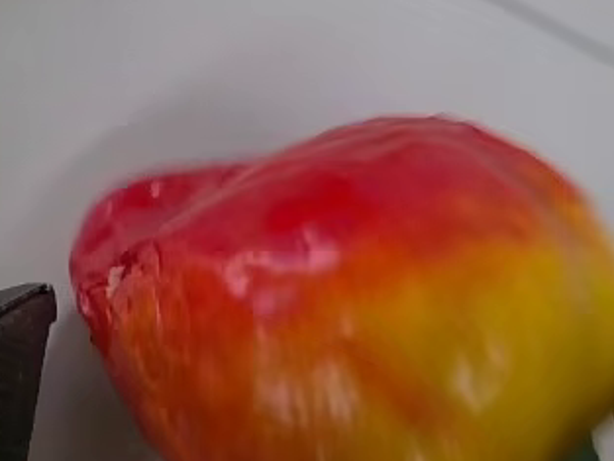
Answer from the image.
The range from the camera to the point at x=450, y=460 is 6.4cm.
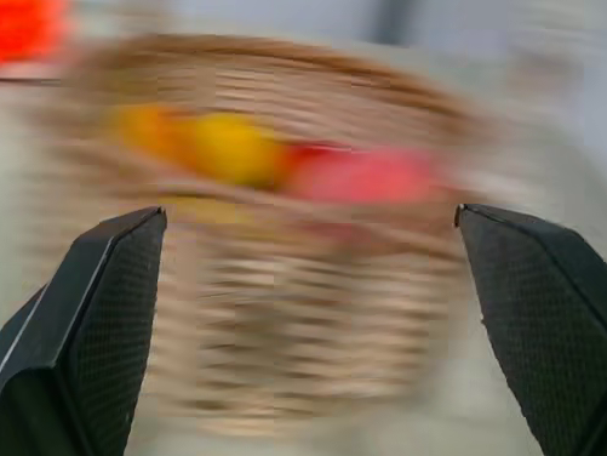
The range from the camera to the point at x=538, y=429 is 7.8cm.
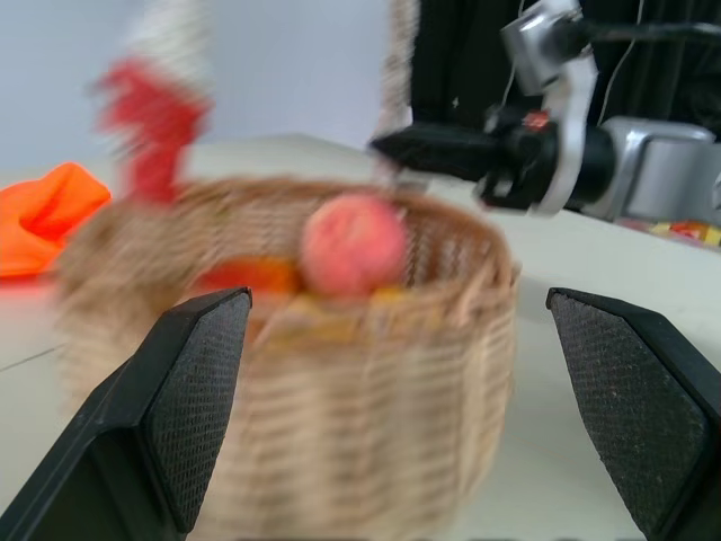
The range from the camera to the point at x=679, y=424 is 6.2cm.
